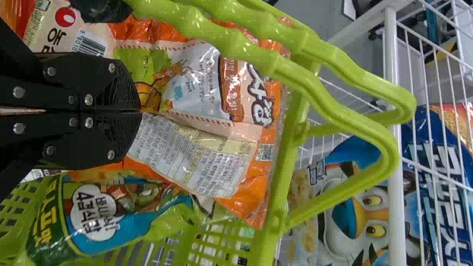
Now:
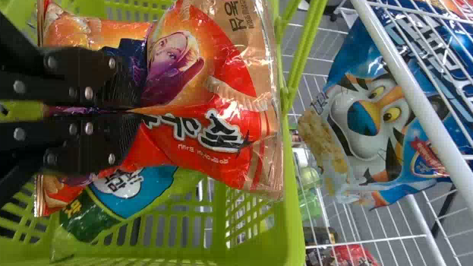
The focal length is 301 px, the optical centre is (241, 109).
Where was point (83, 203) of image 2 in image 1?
[54, 235]
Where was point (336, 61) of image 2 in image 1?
[349, 142]
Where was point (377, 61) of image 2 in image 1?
hidden
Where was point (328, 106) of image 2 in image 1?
[322, 183]
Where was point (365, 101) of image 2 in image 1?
[358, 203]
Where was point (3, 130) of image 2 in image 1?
on the gripper
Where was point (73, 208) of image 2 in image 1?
[43, 237]
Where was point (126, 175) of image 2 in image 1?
[104, 220]
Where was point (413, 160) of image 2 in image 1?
out of view
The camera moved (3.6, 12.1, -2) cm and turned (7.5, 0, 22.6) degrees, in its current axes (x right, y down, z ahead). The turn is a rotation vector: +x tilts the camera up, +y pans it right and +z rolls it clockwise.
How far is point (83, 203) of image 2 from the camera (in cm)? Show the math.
In image 1: (54, 235)
Lens distortion: small
With the camera's turn undone = (54, 235) rotated by (-7.5, 0, -22.6) degrees = (114, 353)
Disparity in y = 353 - 203 = 150 px
Pixels from centre = 353 - 109 = 244 px
Depth = (focal length * move down - pixels from centre * move ahead) / disparity = (301 * 12.1 - 244 * (-2)) / 150 = (3642.1 - (-488)) / 150 = 4130.1 / 150 = 27.5 cm
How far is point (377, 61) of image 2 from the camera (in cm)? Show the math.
In image 1: hidden, so can't triangulate
Depth ~ 41.4 cm
